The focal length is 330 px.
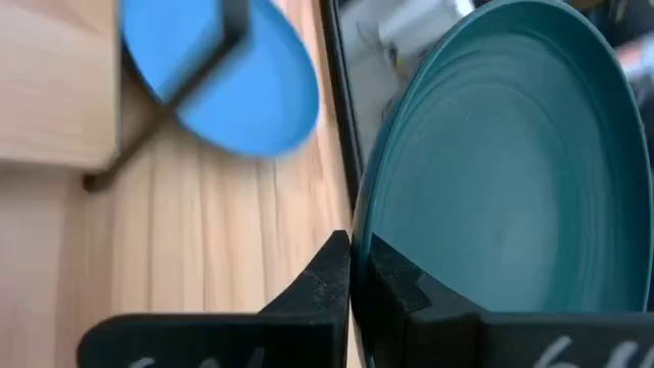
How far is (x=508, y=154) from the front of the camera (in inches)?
6.02

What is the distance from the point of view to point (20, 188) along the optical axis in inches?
7.33

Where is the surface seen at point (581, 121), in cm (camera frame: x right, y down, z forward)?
(13.5, -3.4, 17.3)

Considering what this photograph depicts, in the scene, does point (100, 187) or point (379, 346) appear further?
point (100, 187)

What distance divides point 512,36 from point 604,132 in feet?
0.293

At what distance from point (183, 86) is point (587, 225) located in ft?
0.703

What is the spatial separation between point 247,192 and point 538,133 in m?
0.221

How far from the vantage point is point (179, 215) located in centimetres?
24.7

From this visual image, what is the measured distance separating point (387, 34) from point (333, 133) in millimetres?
2165

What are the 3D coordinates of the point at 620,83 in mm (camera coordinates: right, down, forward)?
(153, -53, 170)

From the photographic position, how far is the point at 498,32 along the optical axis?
135 millimetres

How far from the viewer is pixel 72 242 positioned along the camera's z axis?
0.643ft

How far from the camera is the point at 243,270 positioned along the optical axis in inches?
10.76

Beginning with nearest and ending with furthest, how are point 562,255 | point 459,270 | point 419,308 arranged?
1. point 419,308
2. point 459,270
3. point 562,255

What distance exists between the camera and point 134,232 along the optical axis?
8.73 inches

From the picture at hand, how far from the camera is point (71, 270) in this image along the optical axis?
19.2cm

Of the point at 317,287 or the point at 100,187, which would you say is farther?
the point at 100,187
